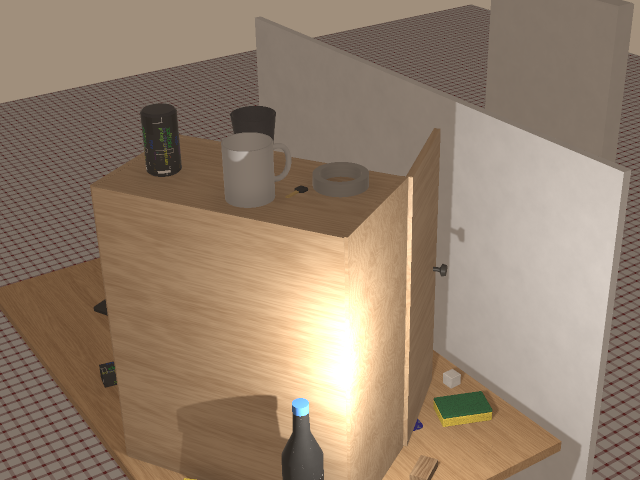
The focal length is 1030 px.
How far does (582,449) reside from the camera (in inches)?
87.96

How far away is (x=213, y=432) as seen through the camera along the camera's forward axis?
199.5cm

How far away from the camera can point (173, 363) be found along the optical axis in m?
1.96

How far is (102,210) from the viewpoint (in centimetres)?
187.2

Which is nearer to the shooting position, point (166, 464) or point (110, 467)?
point (166, 464)

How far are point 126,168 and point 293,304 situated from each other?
0.43 meters

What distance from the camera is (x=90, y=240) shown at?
15.176 ft

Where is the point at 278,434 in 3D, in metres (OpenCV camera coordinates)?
(-0.078, 0.364, 1.917)

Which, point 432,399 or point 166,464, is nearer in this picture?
point 166,464

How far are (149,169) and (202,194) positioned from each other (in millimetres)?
137

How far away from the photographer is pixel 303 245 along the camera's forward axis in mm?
1700

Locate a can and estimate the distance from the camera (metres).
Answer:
(161, 139), 1.852 metres

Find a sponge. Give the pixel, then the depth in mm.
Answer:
(462, 408), 2219 mm

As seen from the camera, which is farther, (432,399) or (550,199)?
(432,399)

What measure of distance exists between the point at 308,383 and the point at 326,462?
17.1 cm

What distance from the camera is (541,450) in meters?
2.13

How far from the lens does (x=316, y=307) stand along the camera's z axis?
1.74 metres

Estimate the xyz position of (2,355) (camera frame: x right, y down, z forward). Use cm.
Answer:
(-118.0, 42.9, 381.0)

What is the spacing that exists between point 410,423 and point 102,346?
0.82m
